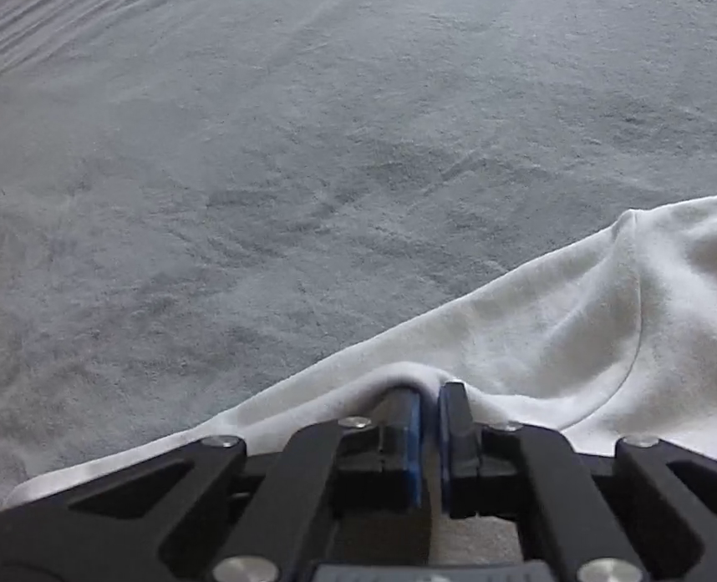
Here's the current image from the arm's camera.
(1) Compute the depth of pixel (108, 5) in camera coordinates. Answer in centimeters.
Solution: About 60.3 centimeters
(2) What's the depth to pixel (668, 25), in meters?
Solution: About 0.304 meters
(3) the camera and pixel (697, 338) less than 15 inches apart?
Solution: Yes
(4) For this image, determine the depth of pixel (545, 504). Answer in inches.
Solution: About 2.9 inches
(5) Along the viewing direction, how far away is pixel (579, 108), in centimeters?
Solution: About 28.6 centimeters
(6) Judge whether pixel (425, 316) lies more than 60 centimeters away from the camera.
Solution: No
